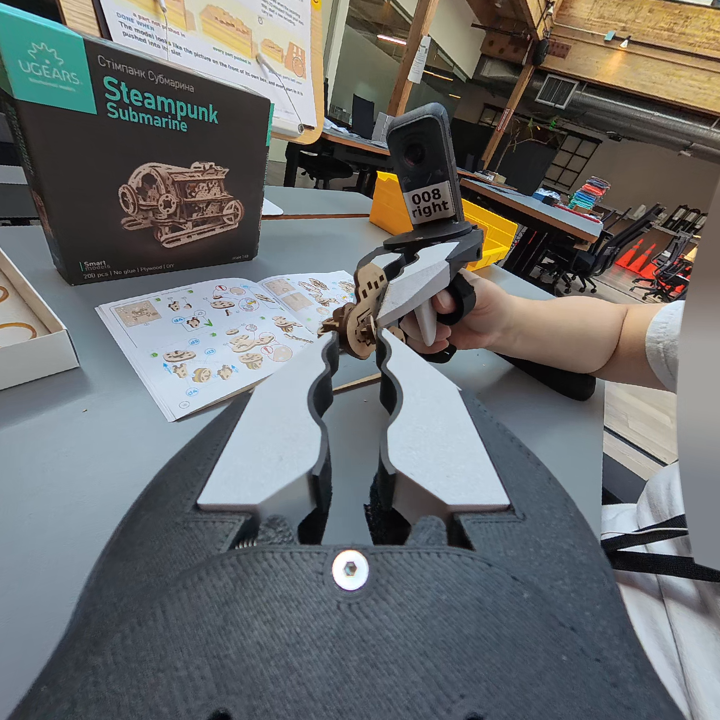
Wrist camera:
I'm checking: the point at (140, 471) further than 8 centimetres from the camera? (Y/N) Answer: Y
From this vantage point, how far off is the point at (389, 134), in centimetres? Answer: 22.5 centimetres
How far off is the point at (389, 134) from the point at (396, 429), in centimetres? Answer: 23.6 centimetres
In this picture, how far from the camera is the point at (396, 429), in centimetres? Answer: 8.1 centimetres
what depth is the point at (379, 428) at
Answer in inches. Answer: 10.0 inches
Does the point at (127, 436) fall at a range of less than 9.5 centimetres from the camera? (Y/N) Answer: N
